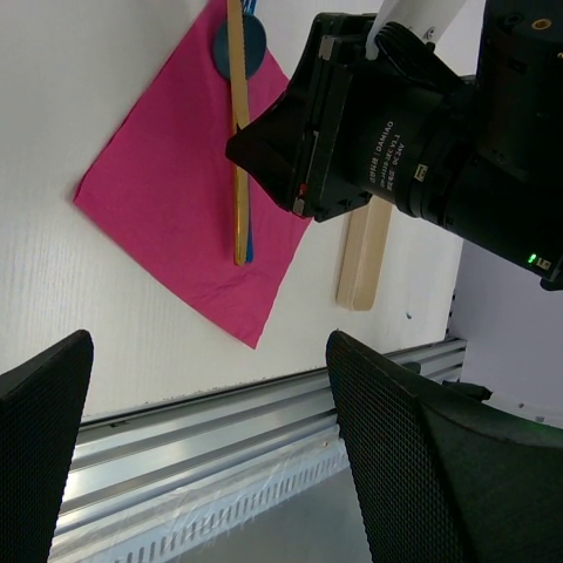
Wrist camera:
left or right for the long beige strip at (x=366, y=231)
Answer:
With the gripper as reference, the long beige strip at (x=366, y=231) sits to the right.
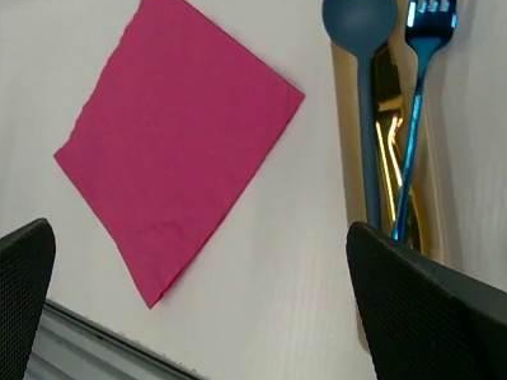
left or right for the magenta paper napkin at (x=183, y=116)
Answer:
With the gripper as reference, the magenta paper napkin at (x=183, y=116) sits to the left.
